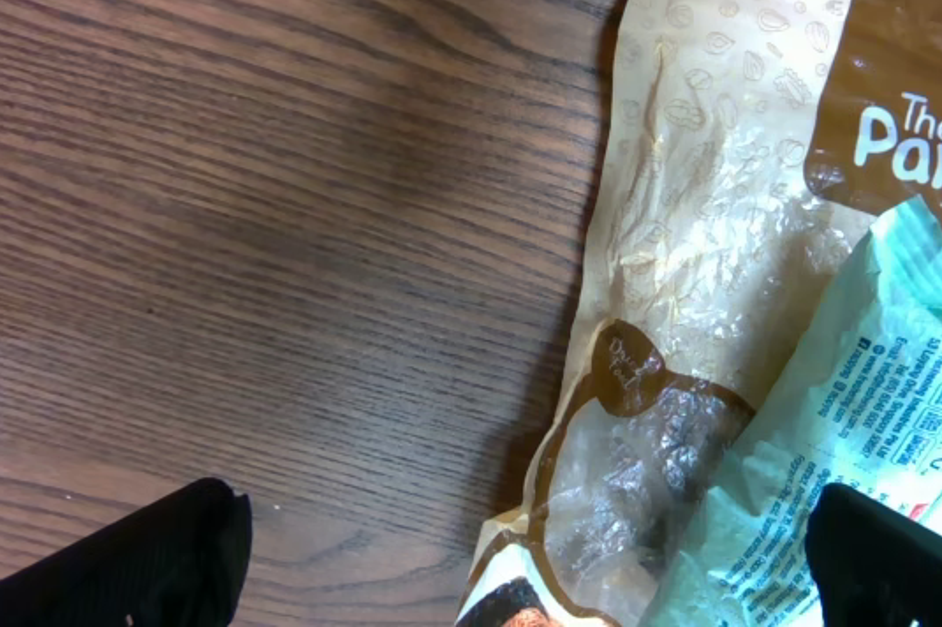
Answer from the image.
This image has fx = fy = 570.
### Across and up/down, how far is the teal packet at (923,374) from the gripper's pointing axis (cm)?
right 6.7 cm; up 2.3 cm

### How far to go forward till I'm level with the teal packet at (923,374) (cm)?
about 0.7 cm

